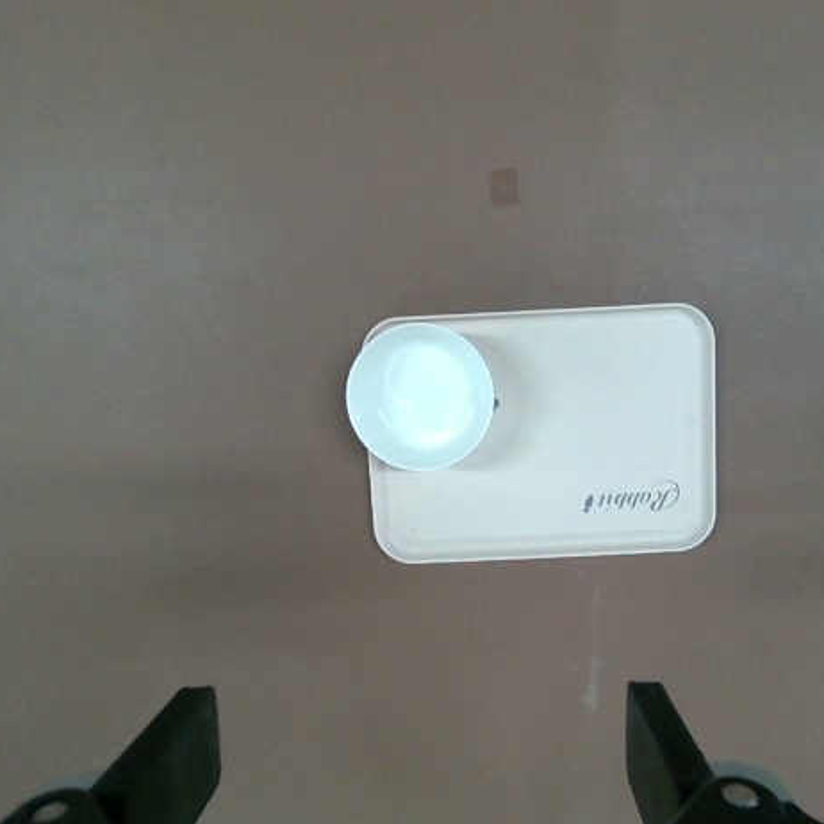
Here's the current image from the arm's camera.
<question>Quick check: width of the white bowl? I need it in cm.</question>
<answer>12.1</answer>
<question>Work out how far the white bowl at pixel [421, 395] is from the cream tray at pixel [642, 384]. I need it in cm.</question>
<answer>19.4</answer>
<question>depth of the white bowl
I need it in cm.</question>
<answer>59.4</answer>
